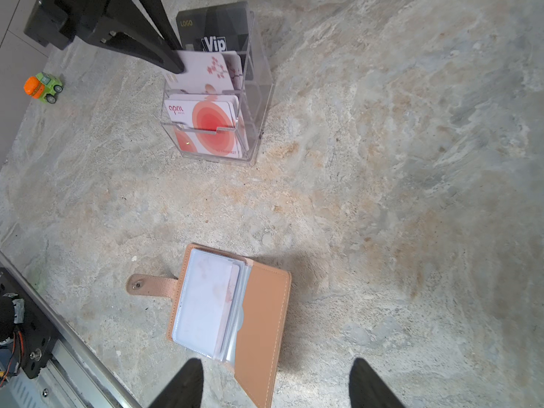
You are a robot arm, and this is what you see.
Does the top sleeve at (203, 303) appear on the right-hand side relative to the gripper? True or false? false
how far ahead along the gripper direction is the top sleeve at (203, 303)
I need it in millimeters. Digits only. 143
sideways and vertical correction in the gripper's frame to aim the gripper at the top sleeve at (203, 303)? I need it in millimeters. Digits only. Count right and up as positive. [-76, -100]
